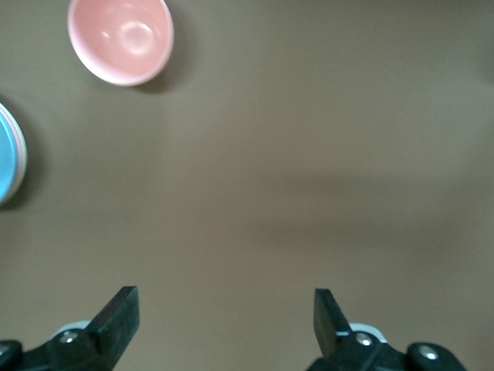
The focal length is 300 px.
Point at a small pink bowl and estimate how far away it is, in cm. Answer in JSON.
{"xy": [120, 38], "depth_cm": 43.4}
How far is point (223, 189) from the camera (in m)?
0.486
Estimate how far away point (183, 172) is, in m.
0.482
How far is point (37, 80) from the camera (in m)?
0.457
